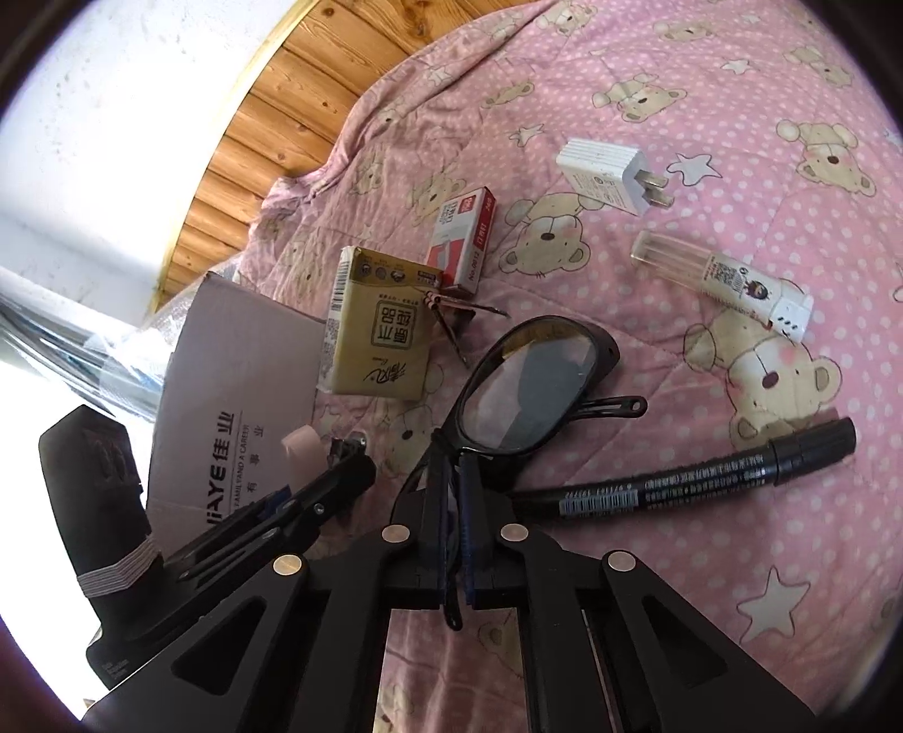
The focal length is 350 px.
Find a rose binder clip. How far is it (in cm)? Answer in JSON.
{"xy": [445, 304], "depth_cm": 17.7}
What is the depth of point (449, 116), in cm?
27.5
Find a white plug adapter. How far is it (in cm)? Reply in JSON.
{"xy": [610, 168], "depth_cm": 12.0}
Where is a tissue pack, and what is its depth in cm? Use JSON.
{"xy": [378, 333], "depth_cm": 16.8}
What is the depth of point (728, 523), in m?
0.08
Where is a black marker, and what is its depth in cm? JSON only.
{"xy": [694, 480], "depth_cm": 8.7}
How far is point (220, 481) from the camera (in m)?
0.20
